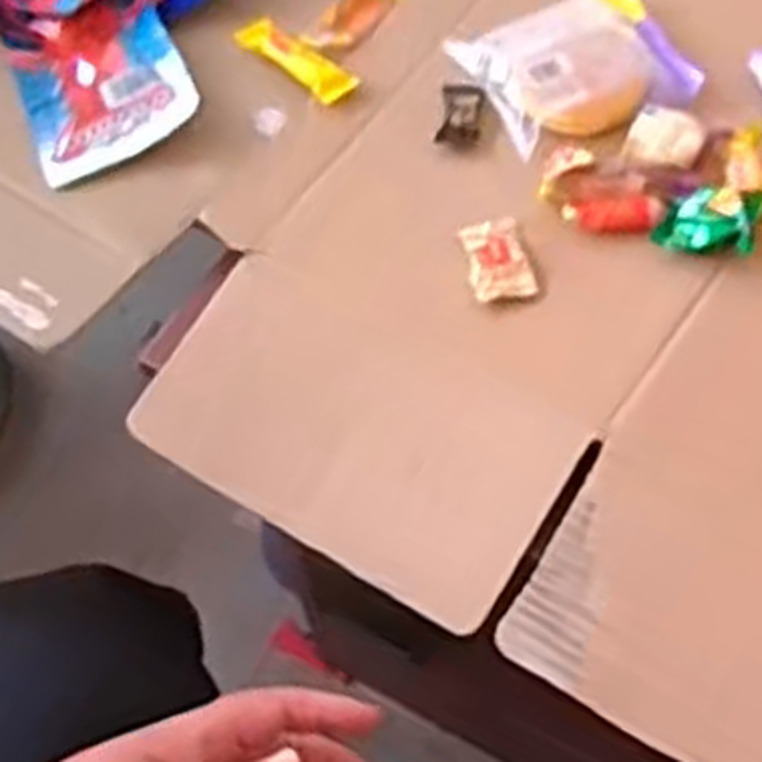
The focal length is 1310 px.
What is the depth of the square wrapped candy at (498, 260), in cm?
68.5
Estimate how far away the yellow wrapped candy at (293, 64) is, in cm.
76.6
